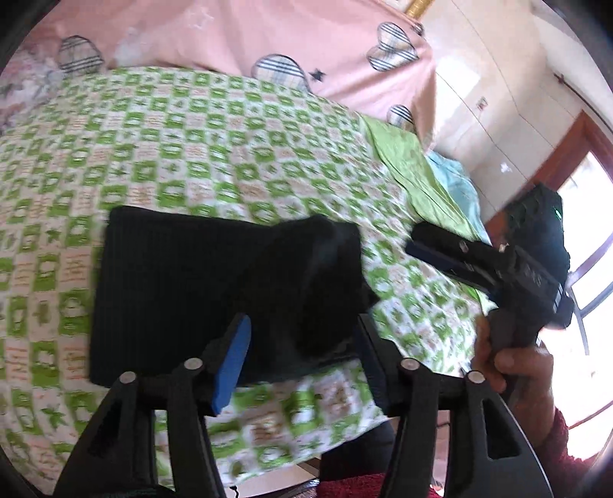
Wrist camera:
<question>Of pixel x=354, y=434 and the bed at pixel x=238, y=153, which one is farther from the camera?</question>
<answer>The bed at pixel x=238, y=153</answer>
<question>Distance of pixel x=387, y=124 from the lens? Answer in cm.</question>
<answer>66.7 cm</answer>
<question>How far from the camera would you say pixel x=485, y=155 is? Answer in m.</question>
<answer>1.320 m</answer>
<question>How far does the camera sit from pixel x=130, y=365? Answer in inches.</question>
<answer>5.4 in</answer>
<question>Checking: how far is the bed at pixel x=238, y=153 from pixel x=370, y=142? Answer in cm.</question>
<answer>38.1 cm</answer>
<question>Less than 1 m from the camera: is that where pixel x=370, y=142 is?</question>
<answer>Yes</answer>
